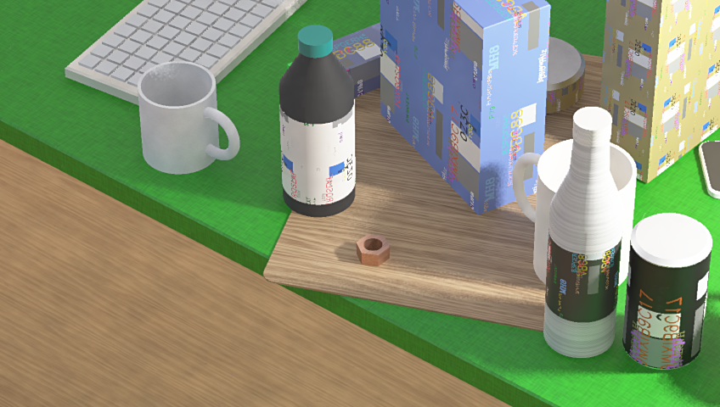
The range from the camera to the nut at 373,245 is two hundred twenty-six centimetres.
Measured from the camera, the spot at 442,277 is two hundred twenty-four centimetres away.
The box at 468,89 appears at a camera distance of two hundred twenty-three centimetres.
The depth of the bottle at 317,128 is two hundred twenty-four centimetres.
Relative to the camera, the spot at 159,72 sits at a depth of two hundred thirty-five centimetres.
